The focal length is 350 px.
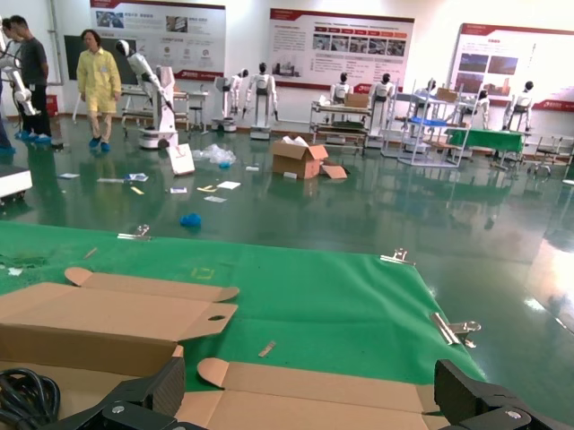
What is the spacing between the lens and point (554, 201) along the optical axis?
476.8 centimetres

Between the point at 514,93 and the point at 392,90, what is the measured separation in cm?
221.1

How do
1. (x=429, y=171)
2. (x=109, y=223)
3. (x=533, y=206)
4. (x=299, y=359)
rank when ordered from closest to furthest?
1. (x=299, y=359)
2. (x=109, y=223)
3. (x=533, y=206)
4. (x=429, y=171)

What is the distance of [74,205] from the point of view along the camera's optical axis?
297.0cm

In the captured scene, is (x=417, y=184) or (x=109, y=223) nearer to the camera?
(x=109, y=223)

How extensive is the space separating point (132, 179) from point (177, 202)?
913mm

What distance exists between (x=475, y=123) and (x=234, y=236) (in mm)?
5991

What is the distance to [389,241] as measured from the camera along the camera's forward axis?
298.3cm

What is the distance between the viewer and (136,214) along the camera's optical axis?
288.3 centimetres

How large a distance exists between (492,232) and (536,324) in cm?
161.8

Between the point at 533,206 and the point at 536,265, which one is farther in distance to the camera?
the point at 533,206

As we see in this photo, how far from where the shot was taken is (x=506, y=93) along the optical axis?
6.499 metres

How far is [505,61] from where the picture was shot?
6352 millimetres

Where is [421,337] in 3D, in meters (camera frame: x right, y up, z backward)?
(0.202, -0.183, -0.532)

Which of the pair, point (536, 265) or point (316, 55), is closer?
point (536, 265)

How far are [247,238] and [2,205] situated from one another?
202.8 cm

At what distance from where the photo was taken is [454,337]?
1.749 ft

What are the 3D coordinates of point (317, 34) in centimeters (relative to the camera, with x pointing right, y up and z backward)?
(55.1, 359.2, -685.1)

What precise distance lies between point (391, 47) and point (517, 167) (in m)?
3.384

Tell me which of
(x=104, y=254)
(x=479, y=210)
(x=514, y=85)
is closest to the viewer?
(x=104, y=254)

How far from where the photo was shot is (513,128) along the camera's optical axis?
664.8 cm

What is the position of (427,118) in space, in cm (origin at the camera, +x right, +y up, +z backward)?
(258.4, 184.6, -653.2)

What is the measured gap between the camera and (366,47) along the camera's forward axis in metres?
6.784
